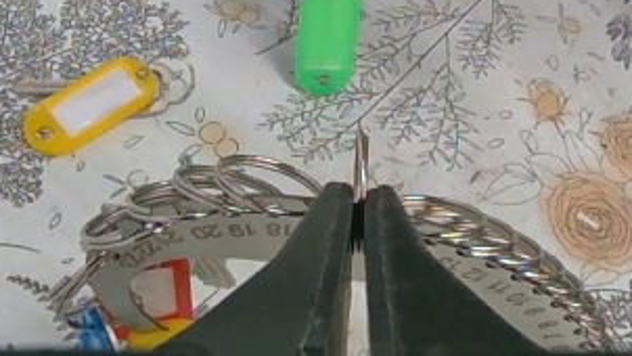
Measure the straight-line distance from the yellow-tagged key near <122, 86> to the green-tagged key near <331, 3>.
80 mm
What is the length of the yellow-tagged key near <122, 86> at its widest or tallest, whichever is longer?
49 mm
